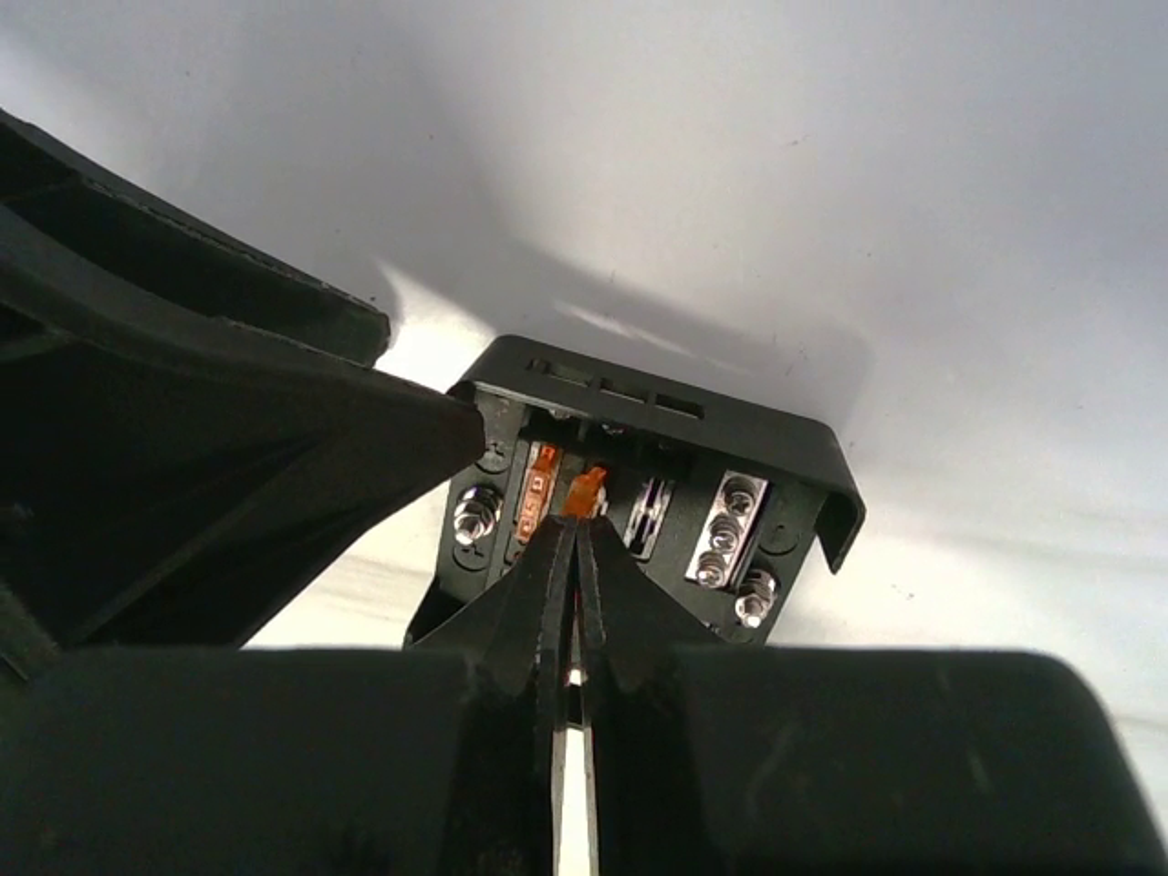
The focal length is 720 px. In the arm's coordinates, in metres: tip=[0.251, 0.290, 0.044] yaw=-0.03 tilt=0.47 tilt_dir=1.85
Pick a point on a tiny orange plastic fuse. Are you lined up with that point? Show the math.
Tiny orange plastic fuse: pixel (541, 475)
Going straight down, the gripper lands at: (569, 509)
Gap right in the image ≈ -0.005 m
Gap up in the image ≈ 0.009 m
Image right, in the arm's axes = (cos(yaw), sin(yaw)) = (cos(-0.03), sin(-0.03)) = (1.000, -0.030)
Image up, in the arm's axes = (-sin(yaw), cos(yaw)) = (0.030, 1.000)
Move = gap right × image right + gap up × image up = -0.005 × (1.000, -0.030) + 0.009 × (0.030, 1.000) = (-0.005, 0.009) m
New position = tip + move = (0.251, 0.290) + (-0.005, 0.009) = (0.246, 0.299) m
Length of the move = √((-0.005)² + 0.009²) = 0.010 m
Lined up (within 0.02 m)? 0.010 < 0.02, so yes
